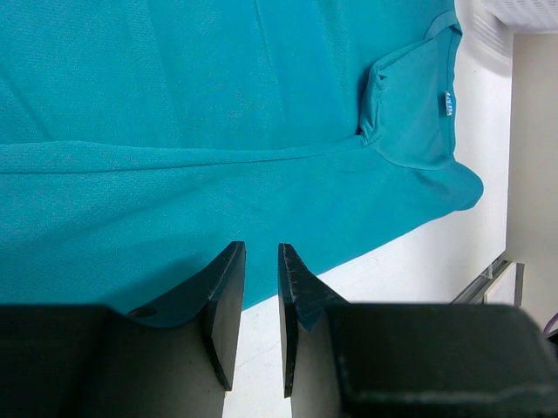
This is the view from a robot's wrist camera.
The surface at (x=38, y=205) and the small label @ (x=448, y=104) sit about 0.395 m from each other.
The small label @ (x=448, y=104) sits 0.376 m from the camera.
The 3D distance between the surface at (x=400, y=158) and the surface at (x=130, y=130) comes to 0.235 m.
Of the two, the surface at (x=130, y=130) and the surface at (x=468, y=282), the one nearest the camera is the surface at (x=130, y=130).
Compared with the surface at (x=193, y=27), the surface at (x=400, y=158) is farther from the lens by 0.137 m.
